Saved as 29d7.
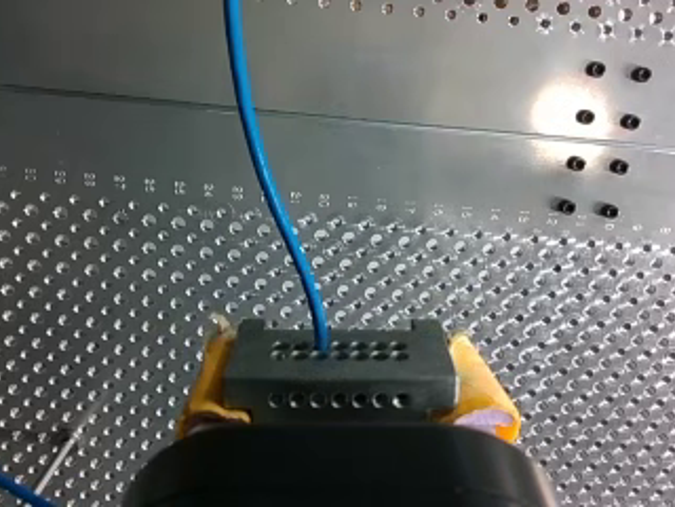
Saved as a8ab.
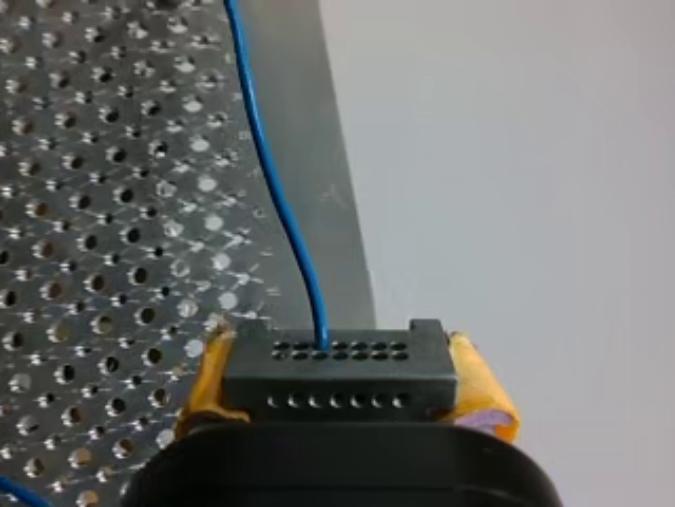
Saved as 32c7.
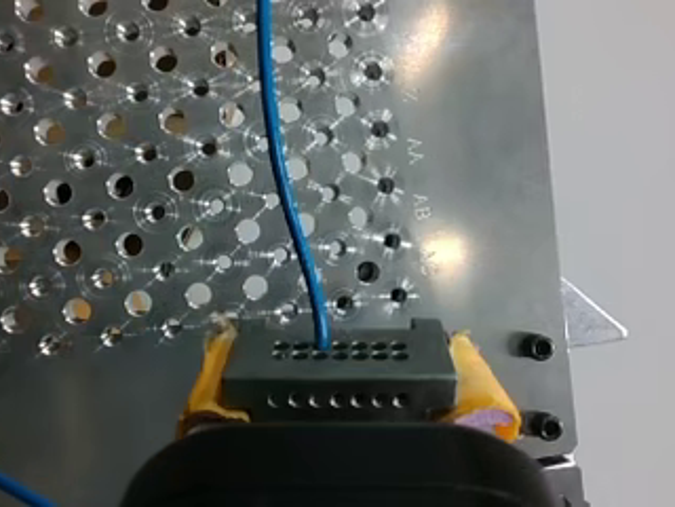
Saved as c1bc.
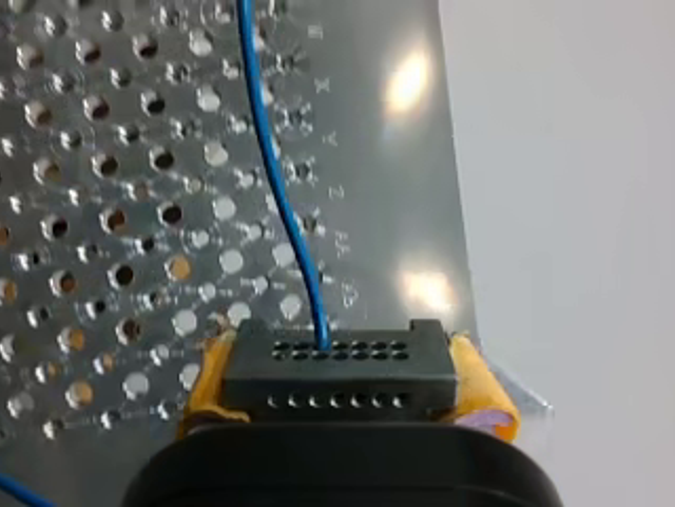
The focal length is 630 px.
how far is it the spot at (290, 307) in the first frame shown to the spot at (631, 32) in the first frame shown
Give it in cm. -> 28.9
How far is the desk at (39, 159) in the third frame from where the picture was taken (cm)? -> 21.0
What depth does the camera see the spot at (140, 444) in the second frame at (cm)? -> 30.0
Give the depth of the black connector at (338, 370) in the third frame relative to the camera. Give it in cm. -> 10.8
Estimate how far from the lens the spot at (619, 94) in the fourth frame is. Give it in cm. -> 27.3
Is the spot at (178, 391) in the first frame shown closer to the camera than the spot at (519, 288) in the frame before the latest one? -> no
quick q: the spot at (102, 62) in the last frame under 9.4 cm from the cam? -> no
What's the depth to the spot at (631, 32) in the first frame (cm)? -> 41.2
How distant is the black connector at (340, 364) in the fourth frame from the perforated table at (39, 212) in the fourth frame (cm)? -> 16.1
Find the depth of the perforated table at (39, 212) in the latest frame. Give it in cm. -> 22.7
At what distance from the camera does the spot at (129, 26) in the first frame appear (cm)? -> 40.5
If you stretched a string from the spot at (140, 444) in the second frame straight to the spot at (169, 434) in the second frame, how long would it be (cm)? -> 1.4
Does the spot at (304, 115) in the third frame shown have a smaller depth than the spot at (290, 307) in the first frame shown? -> yes
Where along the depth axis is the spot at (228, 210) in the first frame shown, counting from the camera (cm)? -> 44.0
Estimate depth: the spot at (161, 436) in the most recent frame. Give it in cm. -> 23.1
